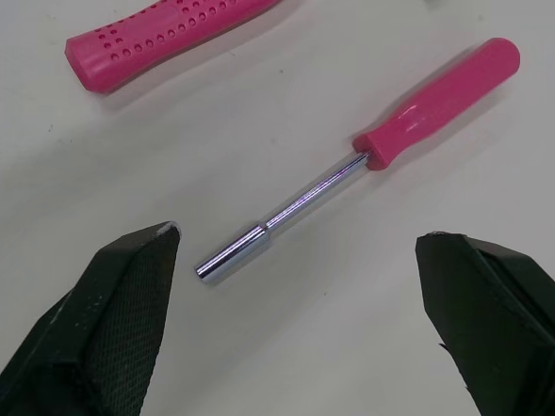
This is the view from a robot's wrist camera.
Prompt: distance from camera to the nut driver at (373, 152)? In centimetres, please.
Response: 15.7 centimetres.

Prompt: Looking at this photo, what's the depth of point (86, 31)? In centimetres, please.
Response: 15.0 centimetres.

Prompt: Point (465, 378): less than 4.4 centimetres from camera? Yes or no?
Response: No.

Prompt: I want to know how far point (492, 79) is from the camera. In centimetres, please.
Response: 16.3 centimetres.

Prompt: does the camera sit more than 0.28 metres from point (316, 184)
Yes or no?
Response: No.

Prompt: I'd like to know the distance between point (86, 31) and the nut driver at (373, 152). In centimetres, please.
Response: 12.8 centimetres.

